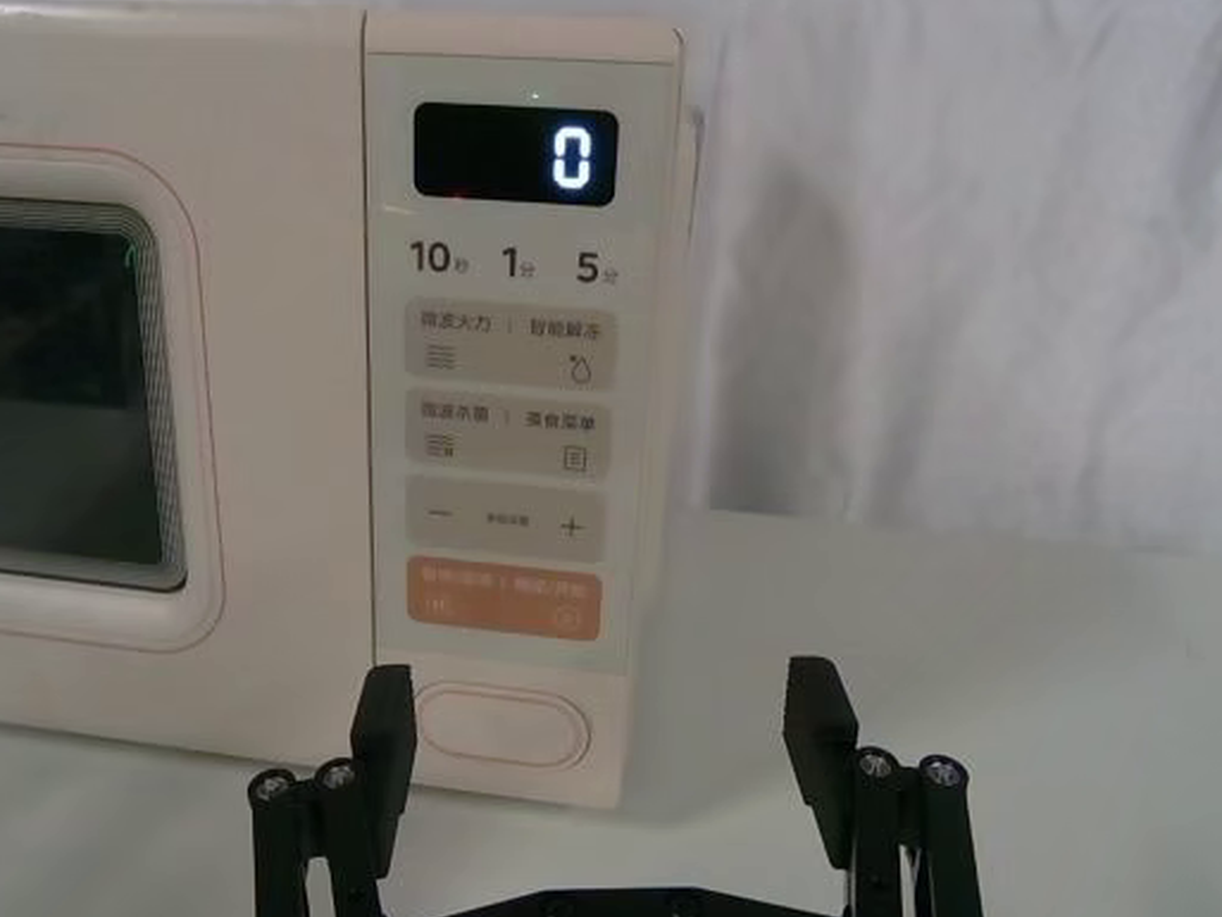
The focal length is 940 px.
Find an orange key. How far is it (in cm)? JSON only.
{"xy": [508, 596], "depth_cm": 27.5}
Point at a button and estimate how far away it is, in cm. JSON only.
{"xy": [496, 727], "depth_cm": 29.1}
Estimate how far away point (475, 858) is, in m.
0.294
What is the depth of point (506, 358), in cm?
25.2
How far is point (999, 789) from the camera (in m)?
0.333
